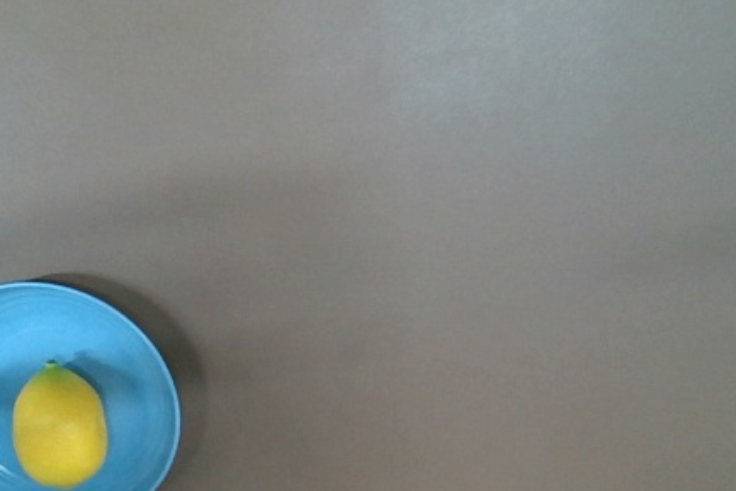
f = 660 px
[request] Real-world size check: the lemon or the blue plate at 0,333, which is smaller?
A. the lemon B. the blue plate
[reply] A.
[request] For the blue plate at 0,333 to reach the lemon, which vertical direction in the image does it need to move?
A. down B. up
[reply] A.
[request] Should the blue plate at 0,333 go left or right if it is to be horizontally centred in this photo?
A. right B. left
[reply] A.
[request] Is it left or right that the lemon needs to move in order to be horizontally centred in the image?
A. right B. left
[reply] A.
